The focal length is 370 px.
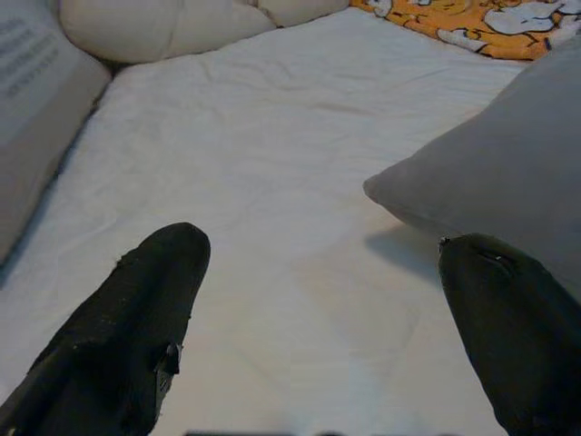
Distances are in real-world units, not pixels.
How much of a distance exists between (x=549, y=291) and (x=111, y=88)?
0.926 m

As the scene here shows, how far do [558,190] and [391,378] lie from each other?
0.150 m

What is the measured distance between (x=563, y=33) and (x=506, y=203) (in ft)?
1.666

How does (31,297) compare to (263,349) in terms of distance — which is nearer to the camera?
(263,349)

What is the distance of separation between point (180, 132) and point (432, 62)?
1.459ft

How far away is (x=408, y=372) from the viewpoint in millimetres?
246

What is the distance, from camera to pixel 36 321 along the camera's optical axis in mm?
321

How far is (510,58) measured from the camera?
59.5cm

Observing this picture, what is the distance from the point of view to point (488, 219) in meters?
0.214

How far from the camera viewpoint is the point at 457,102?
1.702ft

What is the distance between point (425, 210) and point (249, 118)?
411 mm

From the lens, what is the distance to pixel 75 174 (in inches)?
20.91

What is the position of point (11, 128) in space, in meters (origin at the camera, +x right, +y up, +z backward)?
(-0.359, 0.114, -0.467)

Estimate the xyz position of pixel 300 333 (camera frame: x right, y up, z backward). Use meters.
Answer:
(0.004, -0.086, -0.277)

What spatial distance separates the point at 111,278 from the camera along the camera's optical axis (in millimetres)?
72

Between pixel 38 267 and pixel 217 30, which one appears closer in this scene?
pixel 38 267

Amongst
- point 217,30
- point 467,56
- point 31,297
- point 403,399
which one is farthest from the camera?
point 217,30

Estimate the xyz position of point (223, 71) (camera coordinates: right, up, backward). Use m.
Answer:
(-0.150, 0.310, -0.781)

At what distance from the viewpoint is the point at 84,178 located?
20.46 inches

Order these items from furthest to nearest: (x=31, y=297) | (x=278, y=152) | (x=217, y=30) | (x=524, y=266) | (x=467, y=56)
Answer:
(x=217, y=30) → (x=467, y=56) → (x=278, y=152) → (x=31, y=297) → (x=524, y=266)

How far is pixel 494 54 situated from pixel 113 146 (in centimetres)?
63.9

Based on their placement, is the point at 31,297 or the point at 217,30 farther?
the point at 217,30

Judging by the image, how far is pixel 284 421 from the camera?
0.758 ft
